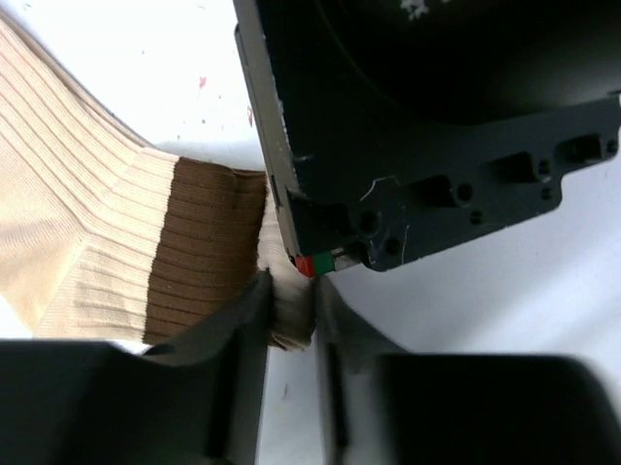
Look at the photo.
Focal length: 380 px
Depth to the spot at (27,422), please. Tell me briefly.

In camera coordinates, the spot at (27,422) has a depth of 3.0 cm.

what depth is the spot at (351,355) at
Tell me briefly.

Along the camera's viewing axis, the spot at (351,355) is 7.1 cm out.

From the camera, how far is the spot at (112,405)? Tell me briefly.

The spot at (112,405) appears at a camera distance of 3.9 cm.

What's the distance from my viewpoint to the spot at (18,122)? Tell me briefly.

The camera is separated from the spot at (18,122) by 16.8 cm.

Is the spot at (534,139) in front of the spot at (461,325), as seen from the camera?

Yes.

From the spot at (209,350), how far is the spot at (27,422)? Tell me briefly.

Between the spot at (209,350) and the spot at (27,422), the distance is 4.4 cm.

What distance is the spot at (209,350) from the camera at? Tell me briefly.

The spot at (209,350) sits 7.3 cm from the camera.

